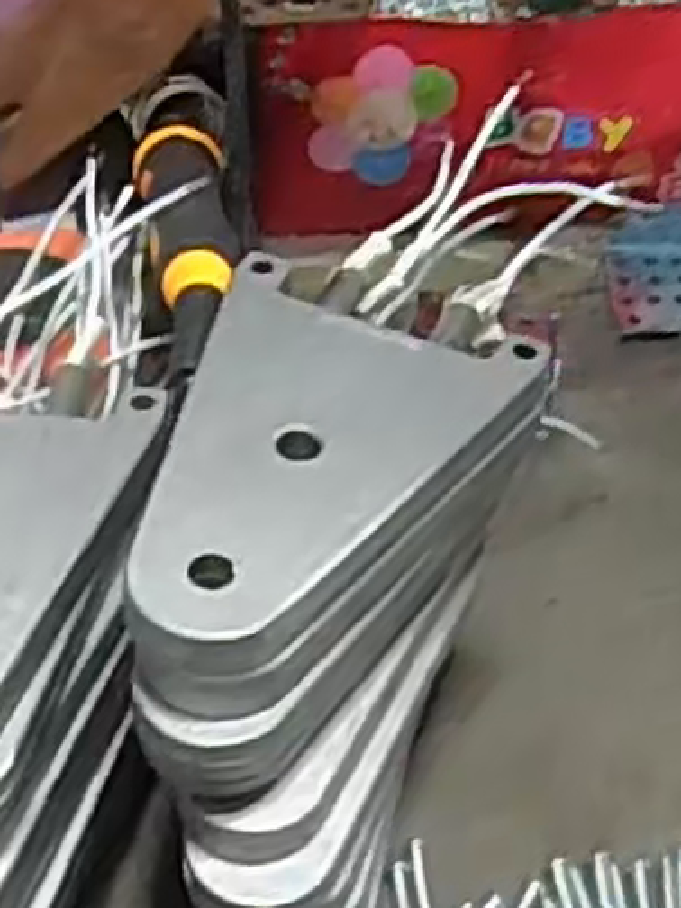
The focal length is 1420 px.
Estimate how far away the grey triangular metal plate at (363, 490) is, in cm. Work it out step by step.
Edge pixels: (280, 271), (142, 658)
True size ≈ 7.8 cm
Apparent size = √((280 − 142)² + (658 − 271)²) = 411 px
Distance = focal length × true size / apparent size = 1420 × 7.8 / 411 = 26.9 cm
